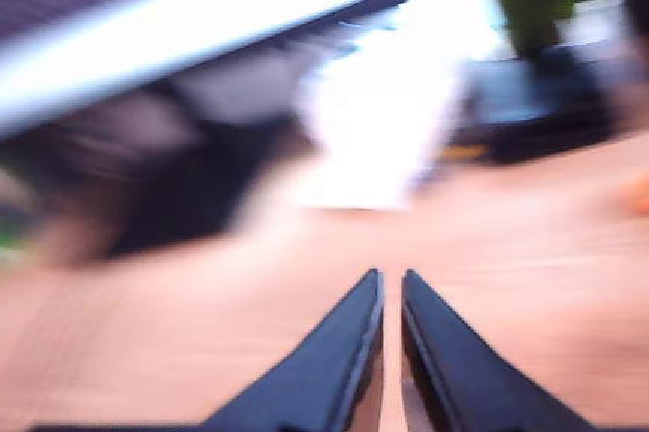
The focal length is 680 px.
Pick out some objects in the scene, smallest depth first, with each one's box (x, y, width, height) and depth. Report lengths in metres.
- black plastic object: [453, 46, 162, 118]; 0.428 m
- white plastic bag: [298, 21, 166, 188]; 0.464 m

